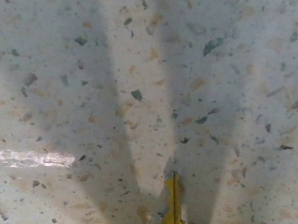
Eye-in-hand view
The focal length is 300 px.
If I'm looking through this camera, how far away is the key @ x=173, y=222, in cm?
8.3 centimeters
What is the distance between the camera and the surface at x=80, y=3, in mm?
71 millimeters
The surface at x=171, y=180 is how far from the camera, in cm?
8.2 centimeters
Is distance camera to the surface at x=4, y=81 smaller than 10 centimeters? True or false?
true
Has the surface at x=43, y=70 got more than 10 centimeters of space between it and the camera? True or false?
false
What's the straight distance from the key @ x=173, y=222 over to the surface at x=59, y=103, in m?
0.045 meters
